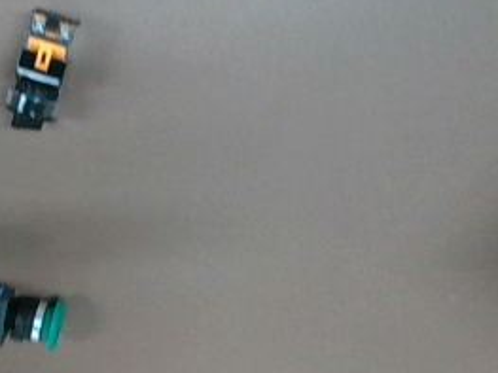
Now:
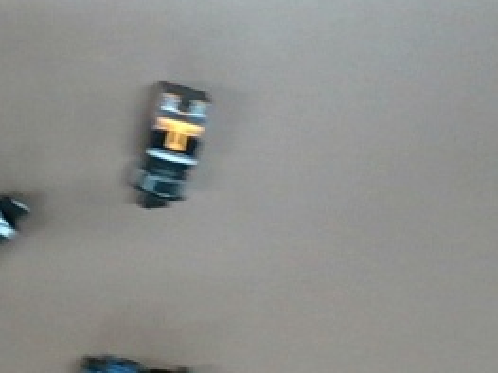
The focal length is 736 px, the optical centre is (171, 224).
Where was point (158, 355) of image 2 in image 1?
[28, 279]
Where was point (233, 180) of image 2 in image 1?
[105, 110]
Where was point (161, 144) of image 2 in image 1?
[31, 65]
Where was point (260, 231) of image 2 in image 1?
[130, 163]
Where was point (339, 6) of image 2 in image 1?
out of view
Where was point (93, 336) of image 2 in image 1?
out of view
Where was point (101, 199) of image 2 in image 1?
out of view
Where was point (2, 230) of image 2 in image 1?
out of view
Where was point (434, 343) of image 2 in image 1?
[301, 289]
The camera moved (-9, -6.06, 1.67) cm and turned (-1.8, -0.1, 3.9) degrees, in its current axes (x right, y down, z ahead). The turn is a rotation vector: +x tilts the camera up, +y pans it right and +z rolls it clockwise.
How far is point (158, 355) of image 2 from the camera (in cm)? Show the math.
In image 1: (28, 279)
Lens distortion: small
With the camera's turn undone = (28, 279) rotated by (1.8, 0.1, -3.9) degrees = (33, 265)
Parallax in x = 33 − 158 = -125 px
Pixels from centre = 33 − 171 = -138 px
Depth = (focal length × move right − pixels from centre × move ahead) ÷ parallax = (736 × (-9) − (-138) × 1.67) ÷ (-125) = (-6624 − (-230.46)) ÷ (-125) = -6393.54 ÷ (-125) = 51.1 cm
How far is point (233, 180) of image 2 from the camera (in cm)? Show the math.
In image 1: (105, 110)
Lens distortion: small
With the camera's turn undone = (105, 110) rotated by (1.8, 0.1, -3.9) degrees = (98, 91)
Parallax in x = 98 − 233 = -135 px
Pixels from centre = 98 − 171 = -73 px
Depth = (focal length × move right − pixels from centre × move ahead) ÷ parallax = (736 × (-9) − (-73) × 1.67) ÷ (-135) = (-6624 − (-121.91)) ÷ (-135) = -6502.09 ÷ (-135) = 48.2 cm
